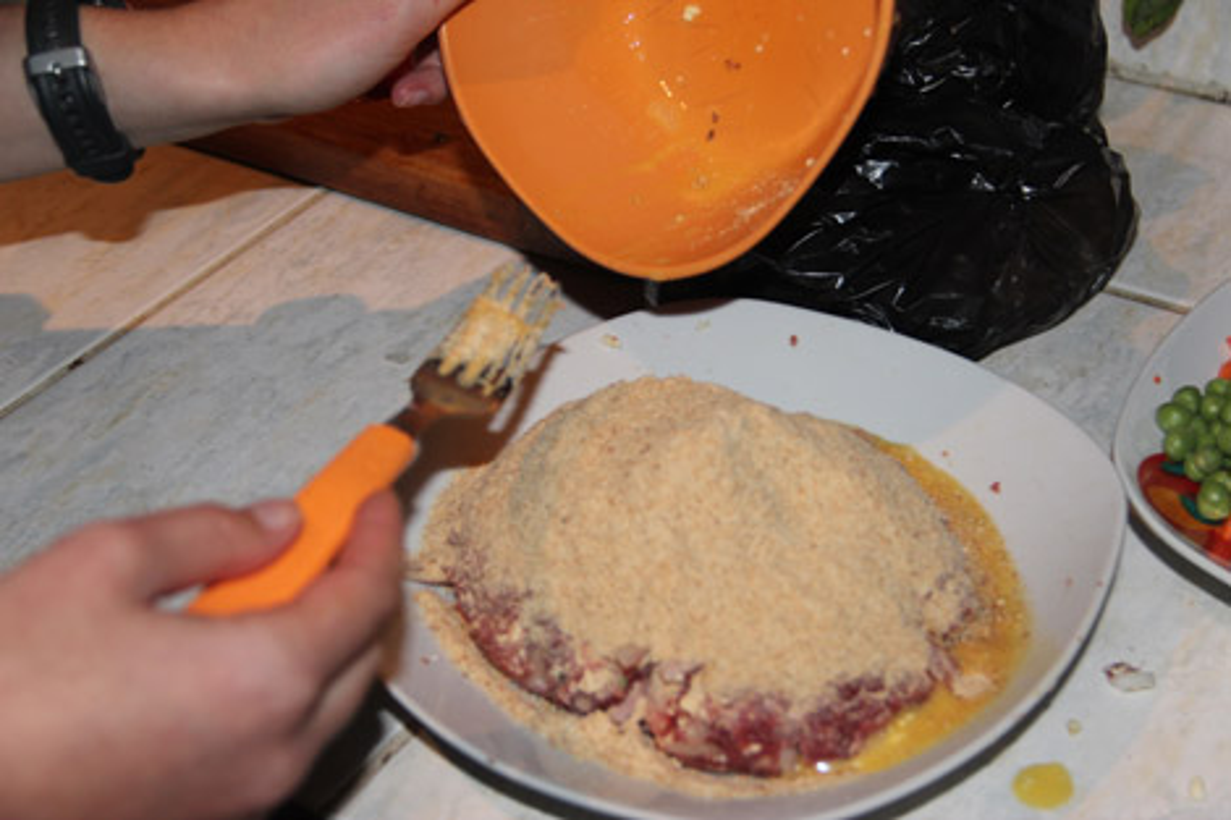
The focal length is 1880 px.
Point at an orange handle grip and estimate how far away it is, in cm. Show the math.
Pixel: (318, 522)
Edges: (229, 614), (404, 433)
Size in the image = √((404 − 229)² + (614 − 433)²) = 252 px
Actual size ≈ 8.5 cm
Depth = focal length × actual size / size in the image = 1880 × 8.5 / 252 = 63.4 cm
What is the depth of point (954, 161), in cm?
90.1
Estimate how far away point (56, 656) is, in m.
0.567
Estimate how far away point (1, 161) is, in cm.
91.3
